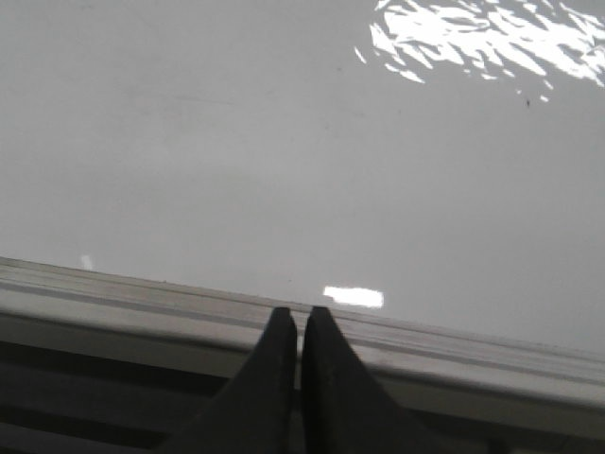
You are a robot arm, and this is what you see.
Q1. Please report the distance between the lens and the spot at 409,354.
A1. 176 mm

Q2. Tell me the distance between the camera and the spot at 5,244.
A2. 179 mm

Q3. Estimate depth: the spot at 497,177.
A3. 186 mm

